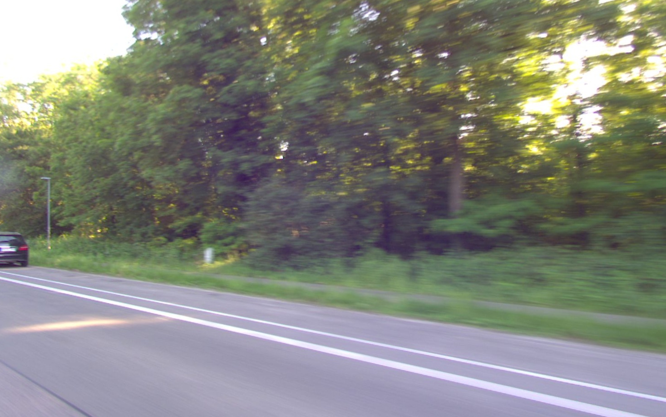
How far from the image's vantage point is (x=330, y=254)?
16.6m

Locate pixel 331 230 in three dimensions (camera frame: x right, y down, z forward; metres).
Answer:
(-0.07, 0.76, 16.15)

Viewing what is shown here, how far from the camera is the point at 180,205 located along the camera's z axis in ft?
85.8

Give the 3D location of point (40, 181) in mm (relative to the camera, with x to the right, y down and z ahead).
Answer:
(-21324, -1940, 31998)

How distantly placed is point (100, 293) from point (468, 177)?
11851mm

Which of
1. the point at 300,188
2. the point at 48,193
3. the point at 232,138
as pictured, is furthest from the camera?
the point at 48,193

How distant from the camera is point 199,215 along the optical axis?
72.8 ft

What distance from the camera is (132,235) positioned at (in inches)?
991

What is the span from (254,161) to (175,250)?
7022mm

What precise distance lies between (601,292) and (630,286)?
694mm

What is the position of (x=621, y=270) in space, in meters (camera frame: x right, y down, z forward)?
(6.87, 1.45, 11.18)

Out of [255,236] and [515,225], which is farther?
[255,236]

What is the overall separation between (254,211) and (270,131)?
324cm

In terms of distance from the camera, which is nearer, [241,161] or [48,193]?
[241,161]

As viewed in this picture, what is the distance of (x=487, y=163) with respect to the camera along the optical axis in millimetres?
15627

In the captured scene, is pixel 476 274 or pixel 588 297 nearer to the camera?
pixel 588 297

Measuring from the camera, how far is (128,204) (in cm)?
2657

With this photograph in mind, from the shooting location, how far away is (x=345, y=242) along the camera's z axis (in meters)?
16.3

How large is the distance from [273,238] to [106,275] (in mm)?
6333

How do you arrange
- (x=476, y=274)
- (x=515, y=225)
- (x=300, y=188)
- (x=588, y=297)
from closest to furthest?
1. (x=588, y=297)
2. (x=476, y=274)
3. (x=515, y=225)
4. (x=300, y=188)

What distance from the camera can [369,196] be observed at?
16.0m

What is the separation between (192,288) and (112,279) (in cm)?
440

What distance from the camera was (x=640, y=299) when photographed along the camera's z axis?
9798mm
